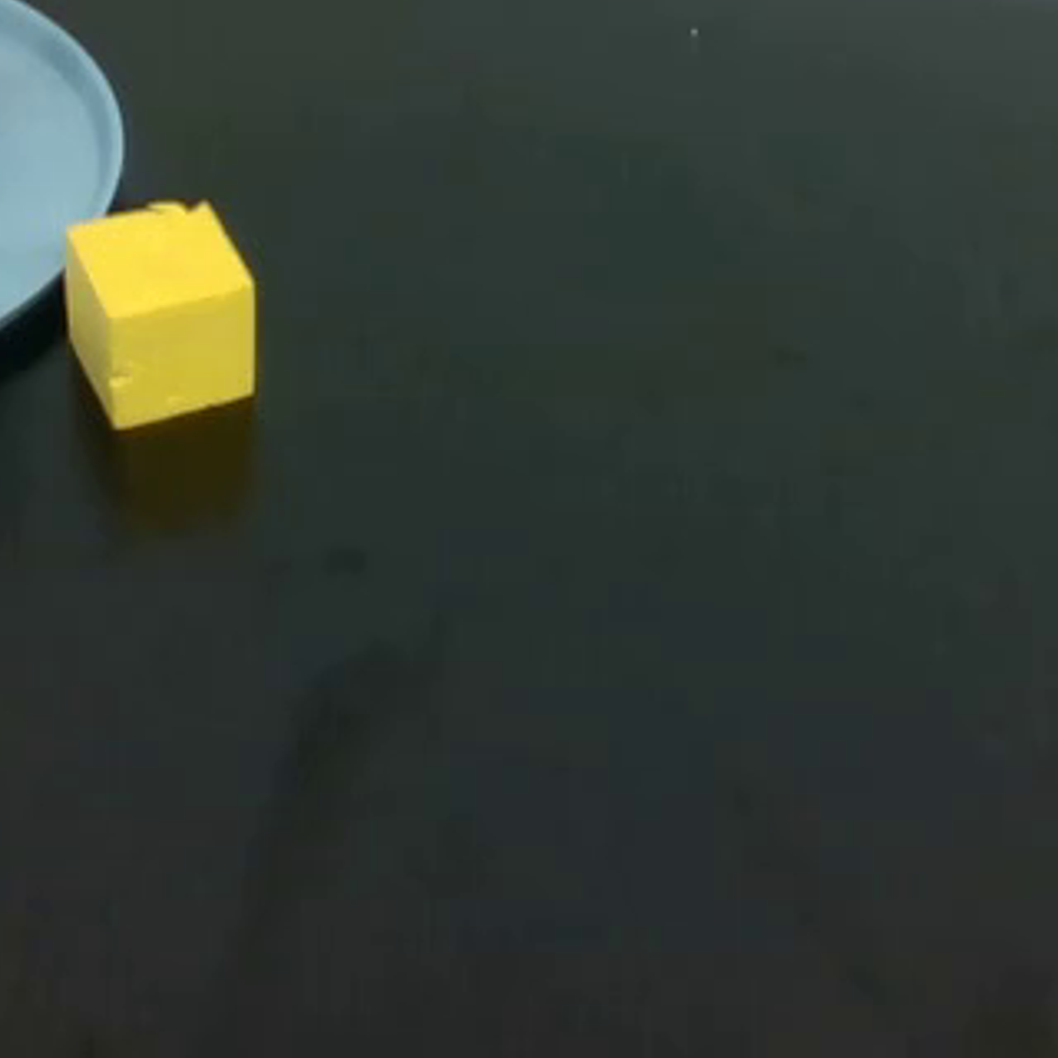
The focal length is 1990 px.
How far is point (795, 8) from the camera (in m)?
0.611
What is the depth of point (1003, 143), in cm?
57.0
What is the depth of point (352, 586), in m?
0.422
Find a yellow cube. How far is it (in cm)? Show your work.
Pixel: (153, 279)
Opposite edges: (138, 213), (187, 412)
Size in the image = √((187 - 138)² + (412 - 213)²) = 205 px
Actual size ≈ 4.7 cm
Distance = focal length × actual size / size in the image = 1990 × 4.7 / 205 = 45.6 cm
